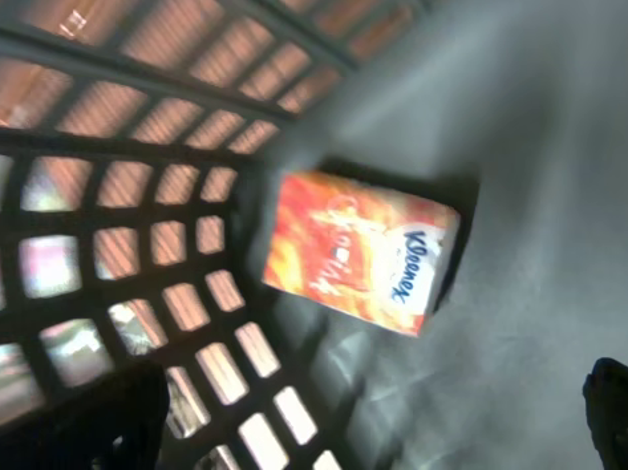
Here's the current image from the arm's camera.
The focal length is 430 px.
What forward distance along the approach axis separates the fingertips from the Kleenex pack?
Something like 7.8 cm.
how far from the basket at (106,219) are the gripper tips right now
The fingertips are 11.9 cm from the basket.
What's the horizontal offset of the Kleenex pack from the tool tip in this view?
Close to 0.4 cm left.
